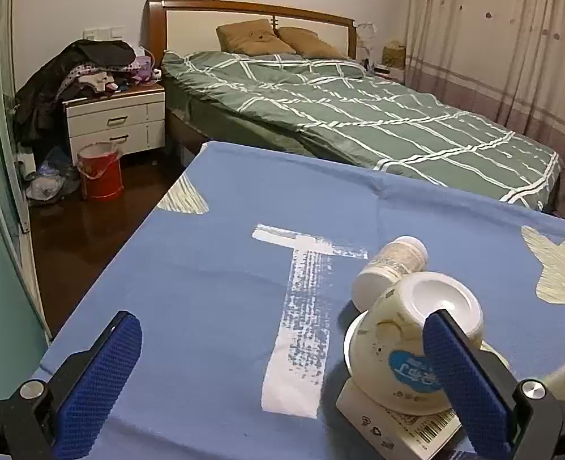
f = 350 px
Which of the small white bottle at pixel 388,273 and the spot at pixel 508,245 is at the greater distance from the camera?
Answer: The spot at pixel 508,245
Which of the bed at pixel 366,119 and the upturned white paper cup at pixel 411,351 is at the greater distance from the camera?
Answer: The bed
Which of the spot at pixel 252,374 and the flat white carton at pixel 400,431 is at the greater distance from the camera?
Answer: The spot at pixel 252,374
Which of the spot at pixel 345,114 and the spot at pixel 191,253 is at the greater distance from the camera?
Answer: The spot at pixel 345,114
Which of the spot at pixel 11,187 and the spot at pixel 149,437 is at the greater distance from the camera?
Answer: The spot at pixel 11,187
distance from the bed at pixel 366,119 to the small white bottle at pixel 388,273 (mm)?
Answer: 1350 millimetres
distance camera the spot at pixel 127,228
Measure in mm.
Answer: 1561 millimetres
